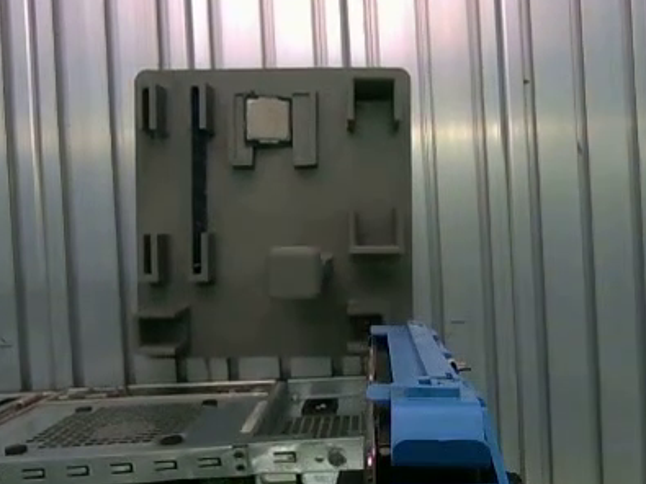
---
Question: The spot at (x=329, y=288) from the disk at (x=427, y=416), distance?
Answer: 14.6 inches.

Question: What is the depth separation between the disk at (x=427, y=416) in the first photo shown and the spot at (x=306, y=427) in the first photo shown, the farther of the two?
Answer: 11.2 inches.

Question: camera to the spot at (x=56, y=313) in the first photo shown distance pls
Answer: 20.3 inches.

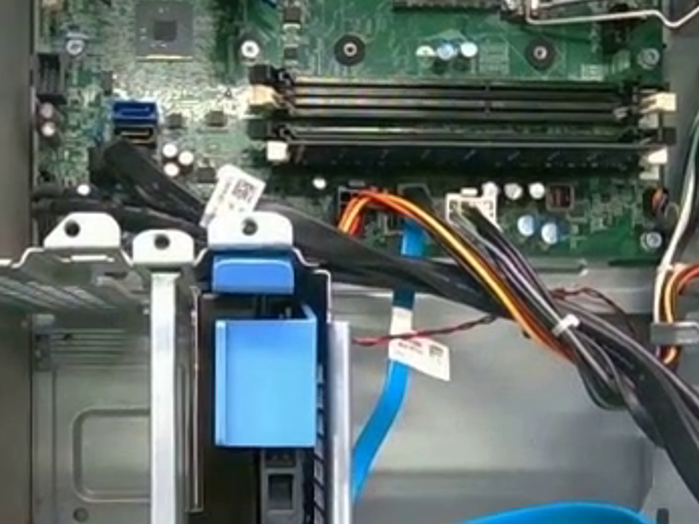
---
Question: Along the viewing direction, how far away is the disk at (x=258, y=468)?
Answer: 6.4 inches.

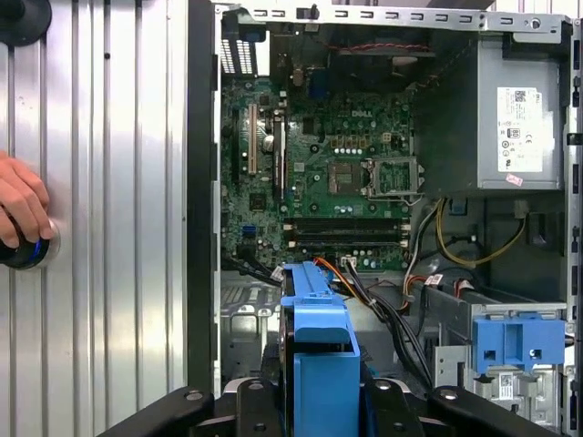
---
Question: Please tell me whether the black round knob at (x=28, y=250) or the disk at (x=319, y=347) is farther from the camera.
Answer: The black round knob.

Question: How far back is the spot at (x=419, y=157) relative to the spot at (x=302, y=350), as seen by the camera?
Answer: 13.1 inches.

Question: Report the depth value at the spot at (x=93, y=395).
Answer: 18.4 inches.

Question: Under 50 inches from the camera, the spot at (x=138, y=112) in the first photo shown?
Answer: Yep.

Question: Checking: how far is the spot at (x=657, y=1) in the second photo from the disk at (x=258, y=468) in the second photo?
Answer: 10.0 inches.

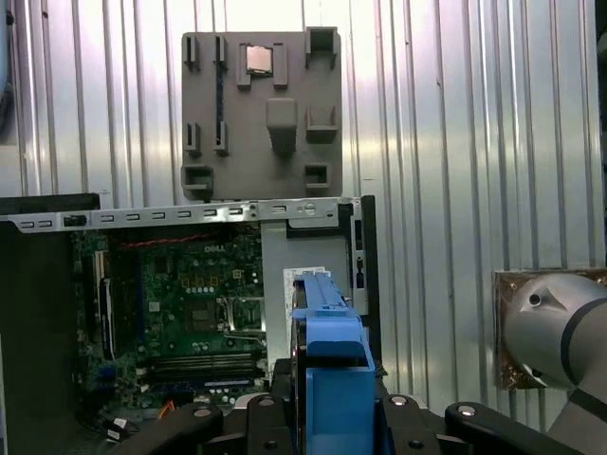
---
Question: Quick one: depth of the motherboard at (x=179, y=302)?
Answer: 18.9 inches.

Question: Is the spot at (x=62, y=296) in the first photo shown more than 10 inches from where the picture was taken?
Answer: Yep.

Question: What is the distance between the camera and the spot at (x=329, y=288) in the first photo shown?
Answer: 19.5 inches.

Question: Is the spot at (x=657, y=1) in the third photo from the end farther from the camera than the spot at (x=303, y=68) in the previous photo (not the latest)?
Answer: Nope.

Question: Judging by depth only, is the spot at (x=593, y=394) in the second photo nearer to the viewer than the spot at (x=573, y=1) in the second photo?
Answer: Yep.

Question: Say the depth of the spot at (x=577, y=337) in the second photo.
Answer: 10.1 inches.

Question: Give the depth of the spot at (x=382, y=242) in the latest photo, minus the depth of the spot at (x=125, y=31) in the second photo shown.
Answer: 7.7 inches.

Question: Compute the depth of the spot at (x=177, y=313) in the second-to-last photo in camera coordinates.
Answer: 18.5 inches.

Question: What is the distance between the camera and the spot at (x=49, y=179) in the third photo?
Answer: 18.2 inches.

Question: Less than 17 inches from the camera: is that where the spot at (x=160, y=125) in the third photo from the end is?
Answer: Yep.

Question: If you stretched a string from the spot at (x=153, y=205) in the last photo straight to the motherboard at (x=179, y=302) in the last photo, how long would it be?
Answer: 5.3 inches.

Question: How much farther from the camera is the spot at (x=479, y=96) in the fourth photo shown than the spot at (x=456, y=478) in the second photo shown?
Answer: 7.2 inches.

